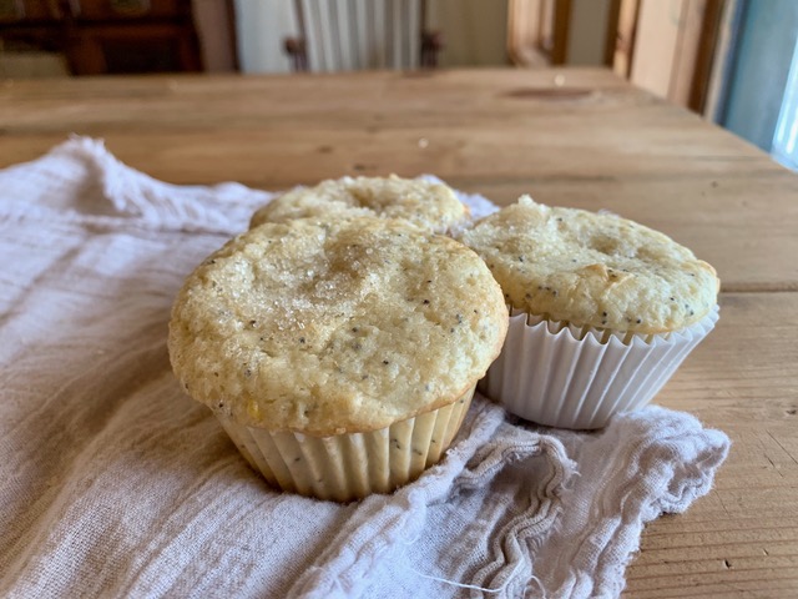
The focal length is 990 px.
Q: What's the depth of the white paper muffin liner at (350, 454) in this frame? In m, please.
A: 0.232 m
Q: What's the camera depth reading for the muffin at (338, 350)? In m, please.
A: 0.230 m
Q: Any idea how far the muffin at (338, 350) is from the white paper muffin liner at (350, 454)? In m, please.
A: 0.025 m
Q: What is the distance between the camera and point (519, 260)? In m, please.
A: 0.264 m
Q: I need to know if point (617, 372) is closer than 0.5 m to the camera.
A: yes
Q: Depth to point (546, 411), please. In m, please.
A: 0.268 m
